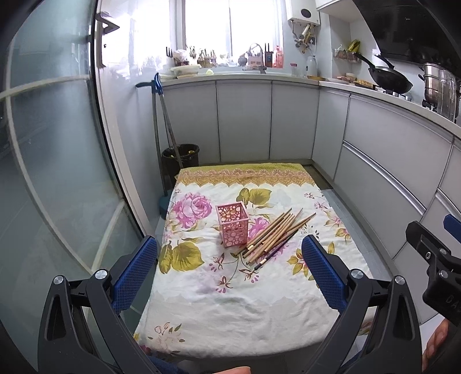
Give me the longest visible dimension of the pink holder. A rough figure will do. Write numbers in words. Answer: thirteen centimetres
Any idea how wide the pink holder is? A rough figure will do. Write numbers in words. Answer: seven centimetres
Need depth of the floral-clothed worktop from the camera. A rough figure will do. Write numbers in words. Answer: thirty-two centimetres
